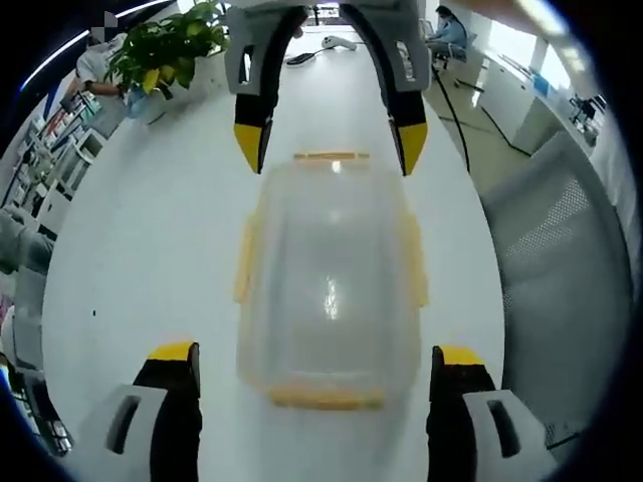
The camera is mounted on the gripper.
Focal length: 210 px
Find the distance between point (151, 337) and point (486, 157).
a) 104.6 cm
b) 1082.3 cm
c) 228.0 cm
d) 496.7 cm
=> c
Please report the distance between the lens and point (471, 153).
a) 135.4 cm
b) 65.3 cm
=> a
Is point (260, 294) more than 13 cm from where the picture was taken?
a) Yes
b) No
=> a
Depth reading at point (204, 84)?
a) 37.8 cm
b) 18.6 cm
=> a
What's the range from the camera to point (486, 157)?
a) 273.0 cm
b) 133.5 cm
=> b
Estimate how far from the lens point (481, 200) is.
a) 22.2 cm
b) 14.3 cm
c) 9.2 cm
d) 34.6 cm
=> a
